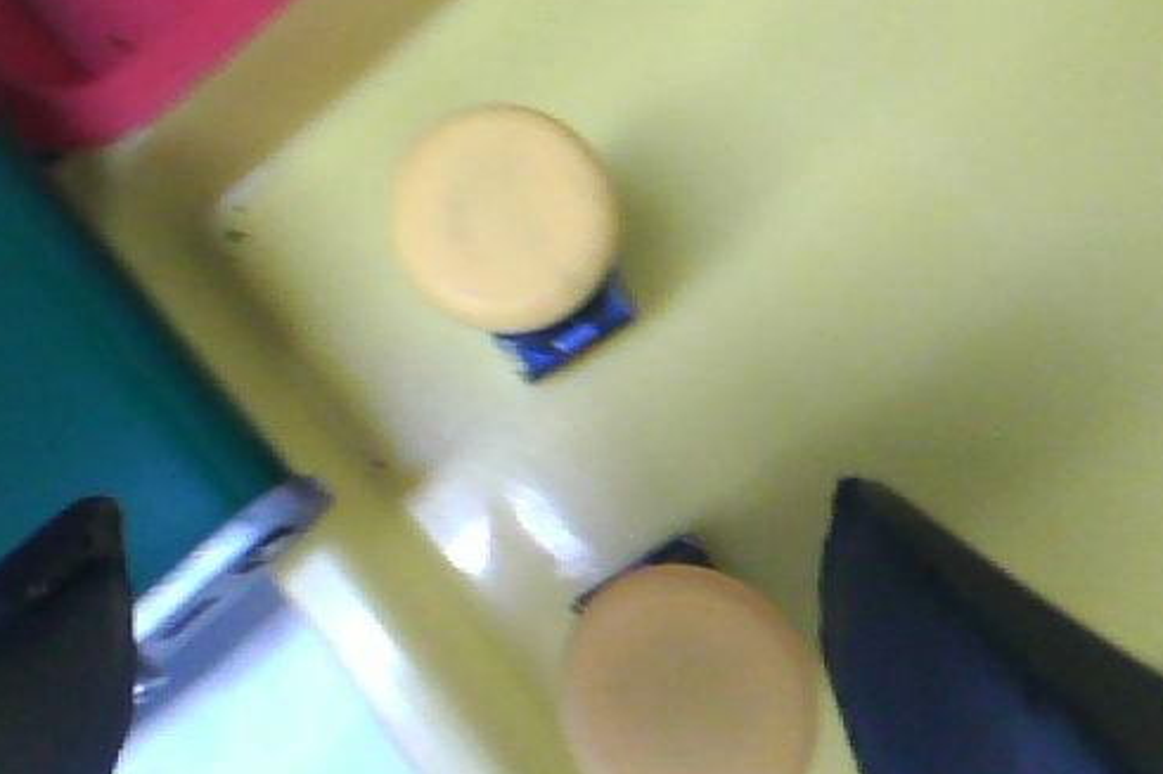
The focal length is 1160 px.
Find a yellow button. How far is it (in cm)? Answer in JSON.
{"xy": [508, 218], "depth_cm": 19.1}
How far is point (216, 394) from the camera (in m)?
0.208
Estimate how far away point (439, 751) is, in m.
0.226
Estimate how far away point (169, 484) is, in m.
0.200
